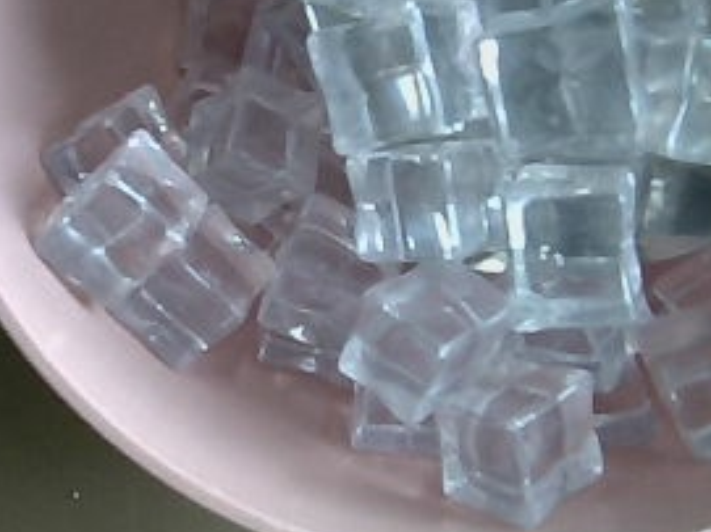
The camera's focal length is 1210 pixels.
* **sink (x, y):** Sink not visible.
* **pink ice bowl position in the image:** column 22, row 216
